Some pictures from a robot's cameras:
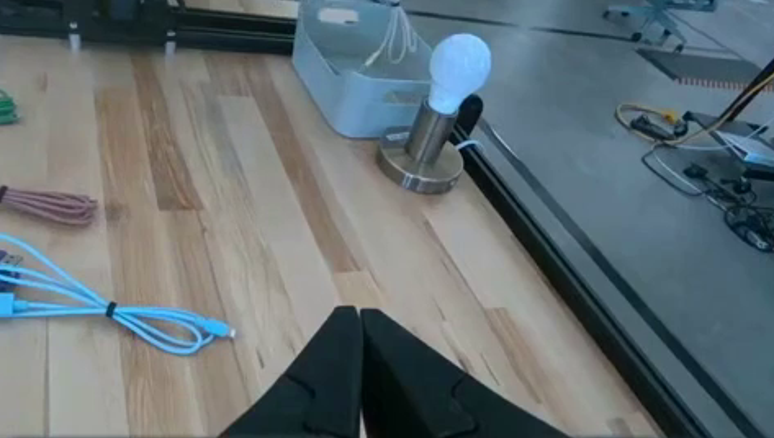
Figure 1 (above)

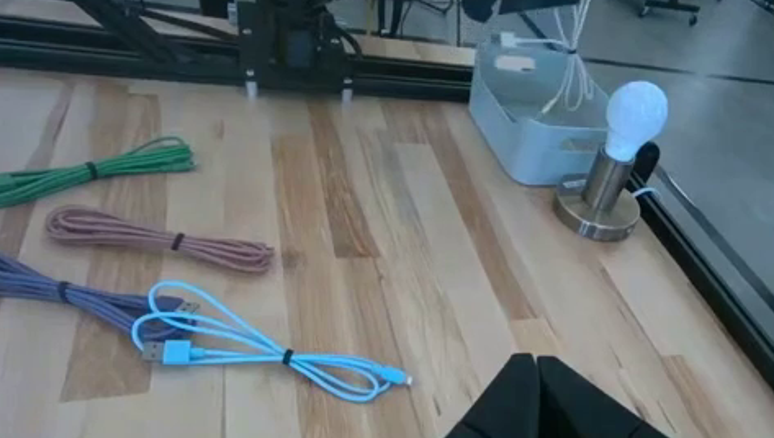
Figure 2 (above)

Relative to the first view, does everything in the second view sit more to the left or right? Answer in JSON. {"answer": "right"}
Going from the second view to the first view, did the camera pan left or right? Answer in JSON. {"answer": "right"}
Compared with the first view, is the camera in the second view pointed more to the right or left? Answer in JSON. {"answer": "left"}
